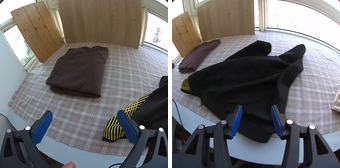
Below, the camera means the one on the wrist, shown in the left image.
**depth of the pink checked cloth near (131, 64) relative to the folded brown garment near (79, 71), how much more
Report lengths in inches.**
around 2.1 inches

**Find the distance between point (97, 133) and the camera. Report lengths in inches.**
around 7.5 inches

**When you look at this photo, can you tell me which of the two, point (91, 120) or point (59, 49), is positioned farther away from the camera that took it?**
point (59, 49)

**Need depth of point (130, 138) from the camera. Report lengths in inches.**
around 2.3 inches

**Tell me the distance from the viewpoint to point (46, 64). Report lengths in inches.**
around 16.9 inches

